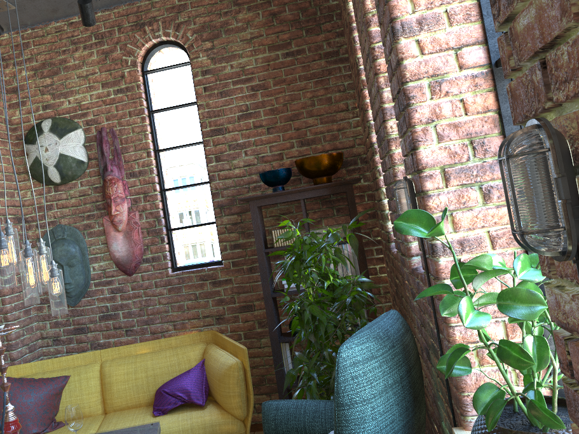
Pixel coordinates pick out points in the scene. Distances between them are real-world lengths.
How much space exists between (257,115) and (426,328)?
2.33m

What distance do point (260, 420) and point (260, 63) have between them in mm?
2586

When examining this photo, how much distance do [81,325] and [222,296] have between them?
1132mm

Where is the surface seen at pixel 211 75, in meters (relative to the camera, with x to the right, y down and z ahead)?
(-0.58, -1.06, 4.10)

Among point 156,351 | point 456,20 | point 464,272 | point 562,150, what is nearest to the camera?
point 562,150

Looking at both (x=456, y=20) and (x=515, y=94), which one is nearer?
(x=515, y=94)

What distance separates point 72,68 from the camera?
4182mm

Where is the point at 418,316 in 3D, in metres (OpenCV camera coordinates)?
(0.53, 0.41, 2.40)

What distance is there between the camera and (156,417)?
349cm

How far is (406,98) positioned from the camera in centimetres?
169

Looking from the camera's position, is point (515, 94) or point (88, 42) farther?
point (88, 42)

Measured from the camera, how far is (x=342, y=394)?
1.74 metres

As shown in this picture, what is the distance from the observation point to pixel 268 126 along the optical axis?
406 cm

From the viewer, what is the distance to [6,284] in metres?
2.50

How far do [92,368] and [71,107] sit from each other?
1.97m

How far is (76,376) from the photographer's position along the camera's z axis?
3782mm

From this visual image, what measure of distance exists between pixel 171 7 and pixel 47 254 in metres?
2.28

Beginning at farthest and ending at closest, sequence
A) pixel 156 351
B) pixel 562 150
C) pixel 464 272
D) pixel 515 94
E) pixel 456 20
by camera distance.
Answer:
pixel 156 351
pixel 456 20
pixel 464 272
pixel 515 94
pixel 562 150

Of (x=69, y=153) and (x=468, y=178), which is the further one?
(x=69, y=153)

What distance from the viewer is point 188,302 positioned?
4147mm

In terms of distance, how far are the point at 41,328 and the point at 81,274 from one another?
0.57 metres

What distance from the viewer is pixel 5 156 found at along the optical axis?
13.5 feet

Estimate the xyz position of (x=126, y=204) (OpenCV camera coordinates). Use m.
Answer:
(-1.22, -0.09, 4.10)
